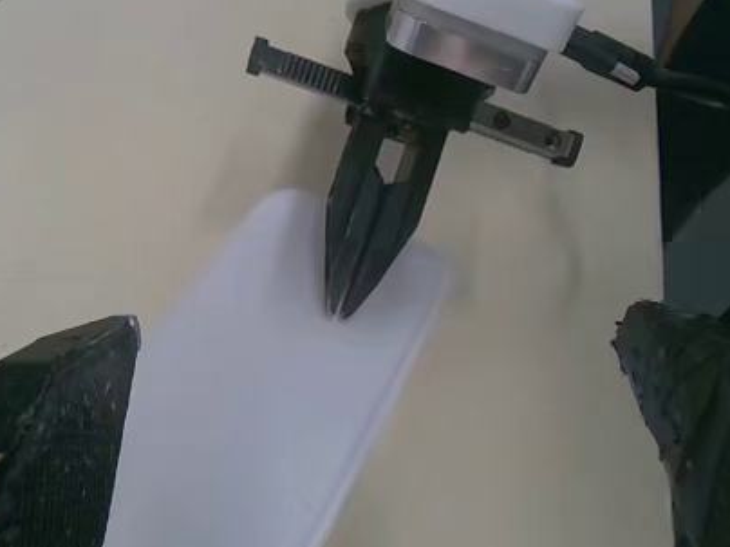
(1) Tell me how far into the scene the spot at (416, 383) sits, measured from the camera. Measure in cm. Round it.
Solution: It's about 27cm away.
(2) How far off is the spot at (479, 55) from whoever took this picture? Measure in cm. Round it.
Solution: It's about 21cm away.
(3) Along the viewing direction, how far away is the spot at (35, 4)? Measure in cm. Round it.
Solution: Around 40cm.
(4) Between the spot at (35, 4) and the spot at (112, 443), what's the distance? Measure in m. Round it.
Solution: 0.39m or so.
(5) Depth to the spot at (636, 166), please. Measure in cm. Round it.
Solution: 37cm from the camera.
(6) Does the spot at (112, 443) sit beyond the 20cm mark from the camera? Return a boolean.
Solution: false
